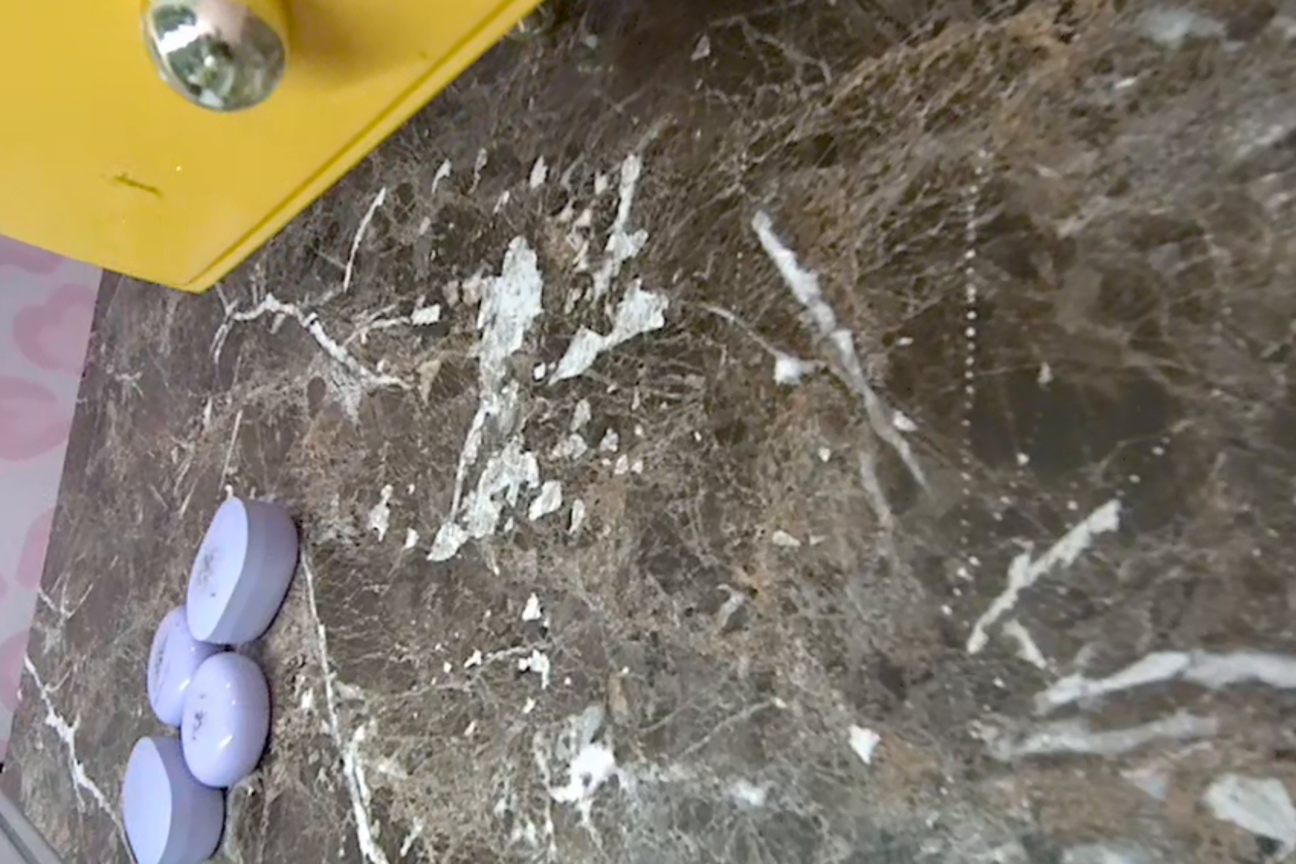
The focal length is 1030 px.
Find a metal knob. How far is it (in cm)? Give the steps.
Location: (216, 3)
Opposite edges: (147, 28), (281, 28)
Size in the image = 281 − 147 = 134 px
Actual size ≈ 2.0 cm
Distance from the camera = focal length × actual size ÷ size in the image = 1030 × 2.0 ÷ 134 = 15.4 cm
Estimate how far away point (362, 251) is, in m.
0.418
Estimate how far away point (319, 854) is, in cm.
36.8
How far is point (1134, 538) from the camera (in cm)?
18.4
